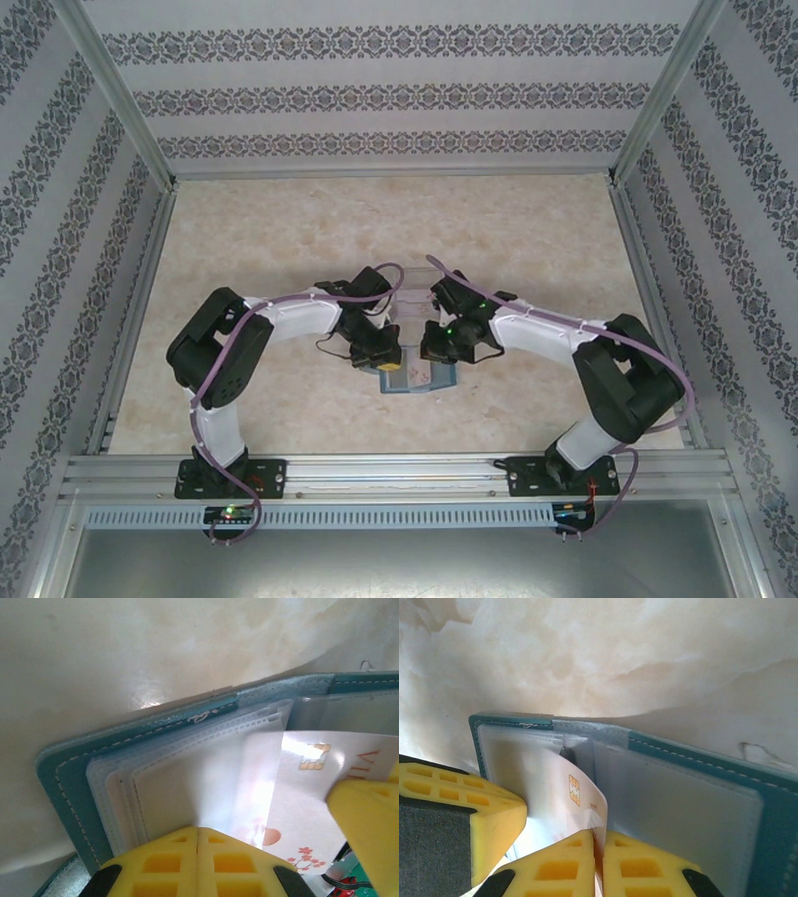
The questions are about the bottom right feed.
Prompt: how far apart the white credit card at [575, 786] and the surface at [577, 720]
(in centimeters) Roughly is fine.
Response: 3 centimeters.

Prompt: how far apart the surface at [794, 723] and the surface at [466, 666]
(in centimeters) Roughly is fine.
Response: 15 centimeters.

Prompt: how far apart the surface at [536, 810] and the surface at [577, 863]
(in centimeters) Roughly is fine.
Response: 7 centimeters.

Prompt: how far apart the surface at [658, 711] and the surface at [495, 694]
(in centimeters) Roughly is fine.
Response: 9 centimeters.

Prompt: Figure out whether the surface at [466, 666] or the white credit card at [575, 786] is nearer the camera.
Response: The white credit card at [575, 786].

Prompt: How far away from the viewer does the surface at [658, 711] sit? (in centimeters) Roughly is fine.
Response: 9 centimeters.

